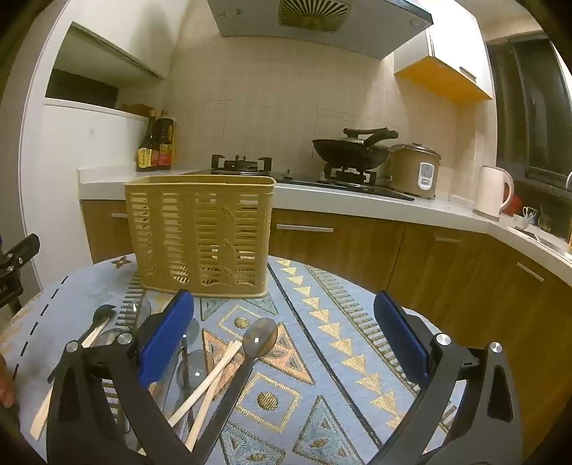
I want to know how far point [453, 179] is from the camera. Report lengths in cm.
about 109.5 centimeters
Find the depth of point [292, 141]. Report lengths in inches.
about 39.6 inches
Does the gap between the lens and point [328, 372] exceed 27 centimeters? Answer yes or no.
no
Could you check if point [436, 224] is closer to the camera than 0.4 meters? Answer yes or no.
no
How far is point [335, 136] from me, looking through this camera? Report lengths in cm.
about 101.0 centimeters
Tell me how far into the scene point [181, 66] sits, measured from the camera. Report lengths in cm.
about 81.3 centimeters
